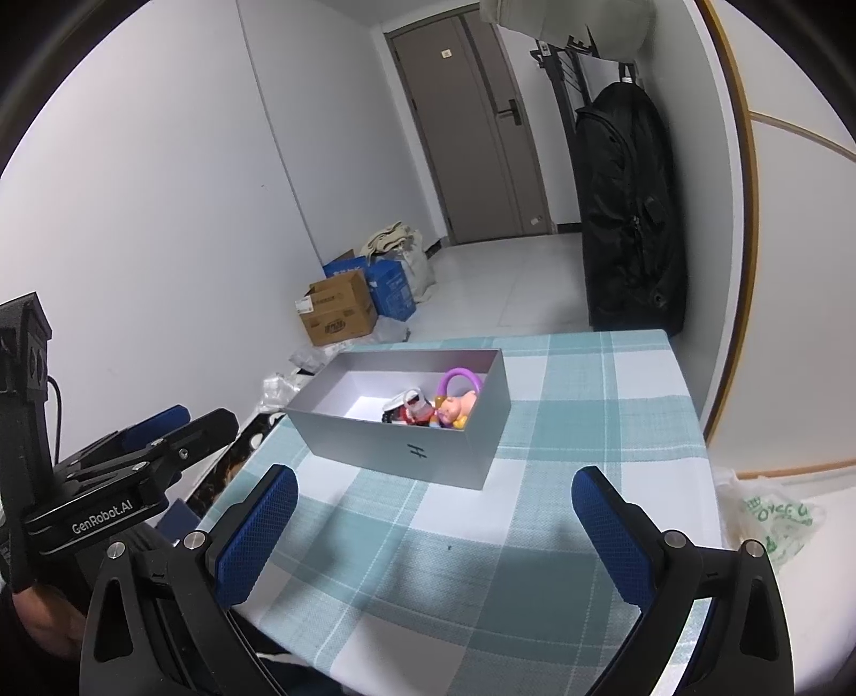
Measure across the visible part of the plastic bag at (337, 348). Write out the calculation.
Real size ≈ 49.5 cm
Opposite edges: (294, 364), (406, 324)
Apparent size = sqrt((406 - 294)^2 + (364 - 324)^2) = 119 px
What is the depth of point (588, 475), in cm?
9.2
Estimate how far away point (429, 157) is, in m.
2.17
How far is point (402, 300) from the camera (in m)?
1.52
